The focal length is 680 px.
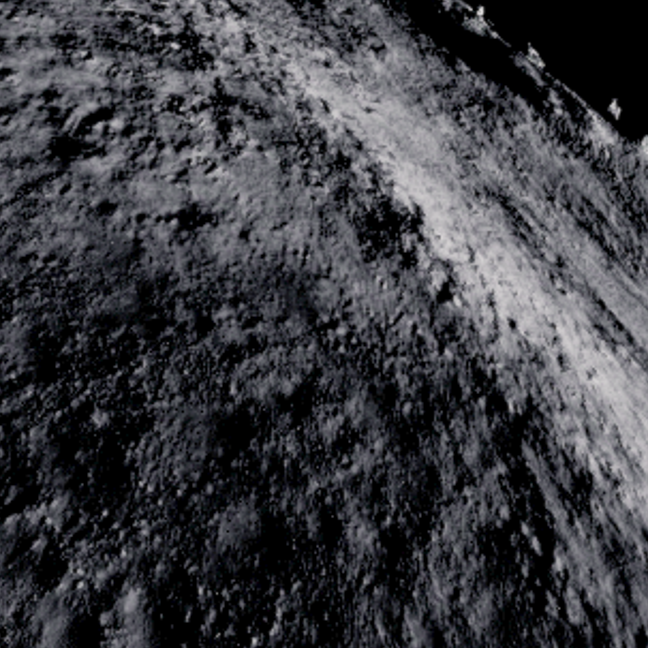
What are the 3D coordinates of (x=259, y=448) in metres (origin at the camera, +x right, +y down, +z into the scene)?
(-1.05, 1.87, 11.15)

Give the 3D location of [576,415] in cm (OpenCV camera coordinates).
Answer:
(694, 237, 2015)

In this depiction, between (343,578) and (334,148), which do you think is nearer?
(343,578)

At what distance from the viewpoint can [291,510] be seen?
420 inches

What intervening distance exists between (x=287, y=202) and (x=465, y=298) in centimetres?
677

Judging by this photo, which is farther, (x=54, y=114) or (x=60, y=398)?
(x=54, y=114)

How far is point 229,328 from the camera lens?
42.0 ft

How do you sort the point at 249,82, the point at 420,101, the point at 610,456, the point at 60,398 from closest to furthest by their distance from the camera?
the point at 60,398
the point at 610,456
the point at 249,82
the point at 420,101

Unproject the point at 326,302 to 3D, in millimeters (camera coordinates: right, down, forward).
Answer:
(12, -578, 15610)

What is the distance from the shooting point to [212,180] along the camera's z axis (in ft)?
54.0

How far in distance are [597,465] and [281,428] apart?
10.1 m

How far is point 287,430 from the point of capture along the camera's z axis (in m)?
11.8

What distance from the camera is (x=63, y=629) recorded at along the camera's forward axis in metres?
7.65

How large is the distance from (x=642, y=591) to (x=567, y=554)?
2000 millimetres

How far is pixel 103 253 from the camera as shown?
12.1 meters

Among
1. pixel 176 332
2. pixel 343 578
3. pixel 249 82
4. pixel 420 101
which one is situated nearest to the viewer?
pixel 343 578

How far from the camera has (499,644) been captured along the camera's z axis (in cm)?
1127

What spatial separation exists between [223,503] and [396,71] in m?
52.1

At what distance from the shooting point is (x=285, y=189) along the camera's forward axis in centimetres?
1893

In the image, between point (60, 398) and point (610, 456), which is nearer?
point (60, 398)

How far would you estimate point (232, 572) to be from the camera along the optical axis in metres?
9.36

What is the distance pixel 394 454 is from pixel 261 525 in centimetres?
369

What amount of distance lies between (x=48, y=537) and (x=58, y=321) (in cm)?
348
